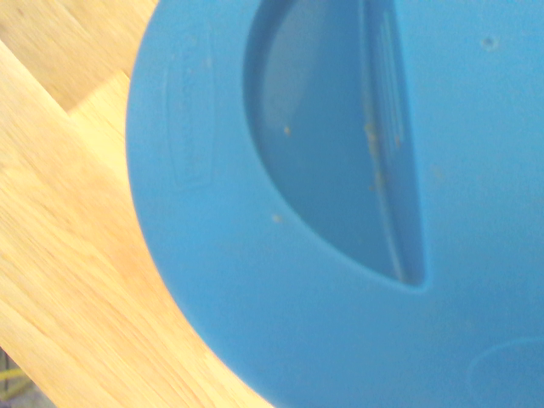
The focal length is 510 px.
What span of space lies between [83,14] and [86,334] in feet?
0.753

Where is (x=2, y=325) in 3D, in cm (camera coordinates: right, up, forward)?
(-19.4, -9.1, 37.3)

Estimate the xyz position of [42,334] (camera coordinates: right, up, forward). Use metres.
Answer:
(-0.164, -0.097, 0.372)

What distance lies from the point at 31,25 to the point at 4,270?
177 millimetres

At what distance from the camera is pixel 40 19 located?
37.3 centimetres

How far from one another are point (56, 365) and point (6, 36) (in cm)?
23.7

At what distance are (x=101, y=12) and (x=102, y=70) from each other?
0.134 ft

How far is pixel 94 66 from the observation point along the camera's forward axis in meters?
0.374

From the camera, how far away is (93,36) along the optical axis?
1.223 ft

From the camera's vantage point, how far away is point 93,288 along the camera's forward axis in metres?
0.372

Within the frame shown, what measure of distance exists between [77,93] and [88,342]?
179 millimetres

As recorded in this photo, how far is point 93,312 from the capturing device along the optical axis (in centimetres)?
37.2

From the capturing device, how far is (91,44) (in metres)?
0.373

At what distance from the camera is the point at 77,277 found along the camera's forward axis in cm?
37.2

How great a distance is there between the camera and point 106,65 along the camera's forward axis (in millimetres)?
374

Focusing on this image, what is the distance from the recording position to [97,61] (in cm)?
37.4

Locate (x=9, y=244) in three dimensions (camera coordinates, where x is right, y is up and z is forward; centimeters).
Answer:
(-18.9, -3.2, 37.3)
